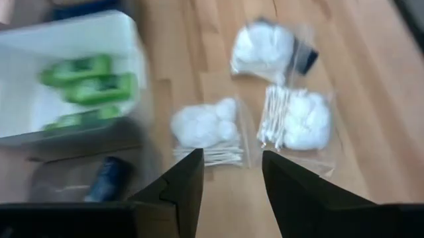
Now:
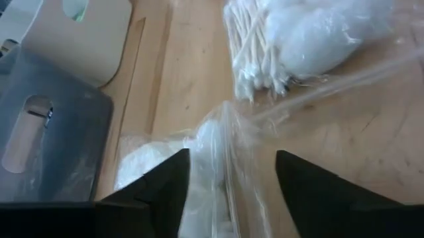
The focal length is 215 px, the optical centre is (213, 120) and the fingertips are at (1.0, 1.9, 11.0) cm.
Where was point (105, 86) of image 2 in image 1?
[151, 131]
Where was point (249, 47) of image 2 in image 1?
[271, 123]
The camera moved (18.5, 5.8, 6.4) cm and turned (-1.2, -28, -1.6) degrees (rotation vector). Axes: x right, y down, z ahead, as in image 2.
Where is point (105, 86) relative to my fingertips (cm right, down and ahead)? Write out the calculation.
Match in image 1: (151, 131)
Lens distortion: small
Without the rotation = (151, 131) rotated by (1.2, 28, 1.6) degrees = (258, 126)
Parallax in x = 258 - 105 = 153 px
Pixels from centre = 258 - 213 = 45 px
Depth = (focal length * move right - pixels from centre * move ahead) / parallax = (215 * 18.5 - 45 * 6.4) / 153 = (3977.5 - 288) / 153 = 3689.5 / 153 = 24.1 cm
Right of the camera = (x - centre x) * depth / focal length = (105 - 213) * 24.1 / 215 = -12.1 cm
Down from the camera = (y - centre y) * depth / focal length = (86 - 120) * 24.1 / 215 = -3.8 cm
Offset = (right, down, depth) - fingertips = (-12.1, -3.8, 24.1) - (1.0, 1.9, 11.0) = (-13.1, -5.7, 13.1) cm
Would closing now pinch that exact spot? no
